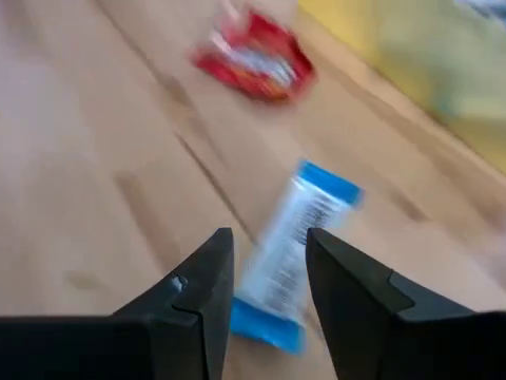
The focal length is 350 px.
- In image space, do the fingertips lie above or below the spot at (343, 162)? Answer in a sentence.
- In the shot, the fingertips are below the spot at (343, 162).
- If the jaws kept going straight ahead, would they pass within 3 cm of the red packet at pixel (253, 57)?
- No.
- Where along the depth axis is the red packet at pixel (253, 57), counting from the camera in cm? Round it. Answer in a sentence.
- I'd say 24 cm.
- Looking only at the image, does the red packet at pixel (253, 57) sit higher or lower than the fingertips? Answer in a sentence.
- In the image, the red packet at pixel (253, 57) appears higher than the fingertips.
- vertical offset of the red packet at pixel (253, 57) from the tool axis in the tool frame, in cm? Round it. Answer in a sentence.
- Move the gripper 6 cm up.
